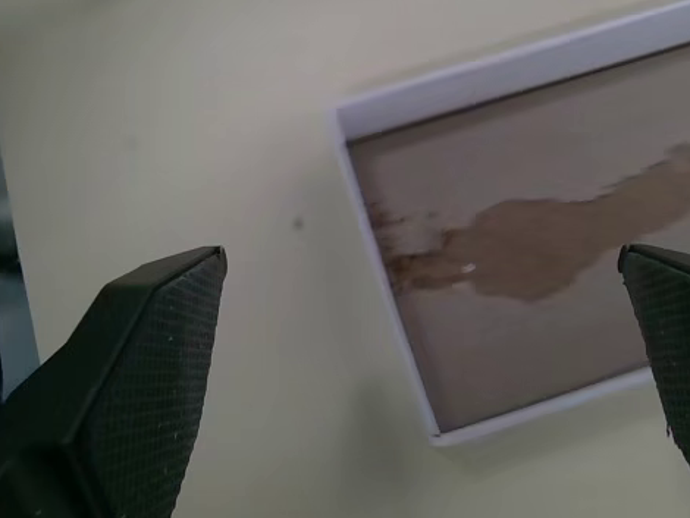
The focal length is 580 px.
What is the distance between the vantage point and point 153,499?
2.84 inches

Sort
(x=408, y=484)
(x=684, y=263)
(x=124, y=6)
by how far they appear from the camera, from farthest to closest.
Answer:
(x=124, y=6) > (x=408, y=484) > (x=684, y=263)

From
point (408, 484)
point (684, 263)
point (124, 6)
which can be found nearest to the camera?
point (684, 263)

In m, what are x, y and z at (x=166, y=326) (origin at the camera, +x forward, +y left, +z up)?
(0.076, 0.023, -0.009)

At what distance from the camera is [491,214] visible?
6.65 inches

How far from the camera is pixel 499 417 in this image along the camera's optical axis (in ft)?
0.463

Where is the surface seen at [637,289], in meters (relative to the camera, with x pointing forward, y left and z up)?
(0.096, -0.050, -0.005)

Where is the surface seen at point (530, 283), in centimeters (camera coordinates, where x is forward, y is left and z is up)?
(16.0, -5.2, -0.7)

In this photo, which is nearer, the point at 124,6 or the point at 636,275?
the point at 636,275

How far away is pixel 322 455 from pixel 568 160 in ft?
0.366

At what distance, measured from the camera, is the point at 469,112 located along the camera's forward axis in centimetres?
18.2

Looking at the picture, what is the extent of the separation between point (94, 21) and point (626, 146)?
0.187m

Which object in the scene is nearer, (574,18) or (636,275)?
(636,275)

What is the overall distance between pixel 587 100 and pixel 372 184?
76 millimetres

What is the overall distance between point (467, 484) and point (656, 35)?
0.151 m

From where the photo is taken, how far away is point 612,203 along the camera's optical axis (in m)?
0.167

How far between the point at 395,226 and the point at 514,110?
56mm

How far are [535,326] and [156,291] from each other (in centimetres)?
11.1

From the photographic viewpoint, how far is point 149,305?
72 mm

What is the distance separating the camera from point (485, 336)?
0.509ft

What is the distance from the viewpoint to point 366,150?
18.0 cm

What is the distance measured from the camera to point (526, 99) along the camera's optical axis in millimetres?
182
